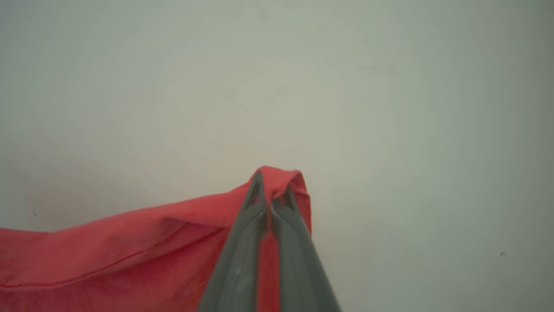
From where the picture was taken, the smooth pale backdrop located at 389,108 is about 228 millimeters away.
The distance between the lens and pixel 378,190 is 220 millimeters.
Pixel 444,281 lies at roughly 237 millimeters from the camera.
In camera coordinates, pixel 443,238 has a depth of 225 millimeters.
The camera sees pixel 445,108 at a depth of 216 millimeters.
The range from the camera to pixel 301,136 is 252 millimeters.
